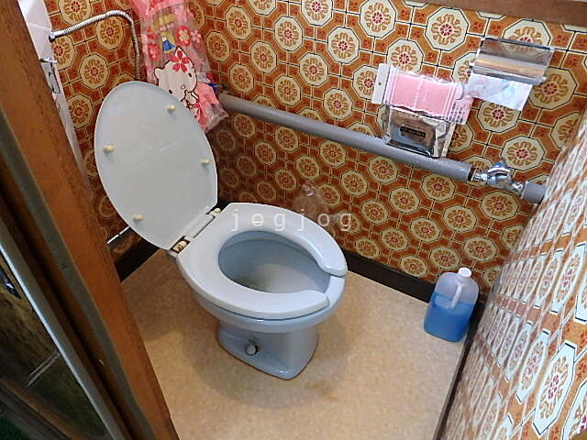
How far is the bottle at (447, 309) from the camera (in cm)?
135.9
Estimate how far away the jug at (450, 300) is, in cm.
135.9
